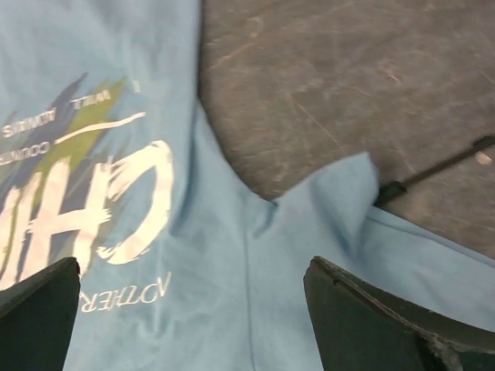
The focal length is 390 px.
Q1. The light blue T-shirt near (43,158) sits on which side of the fingers, left or right?
A1. Left

Q2. I need the approach-axis distance from the fingertips to the light blue T-shirt.
A2. 20.0 centimeters

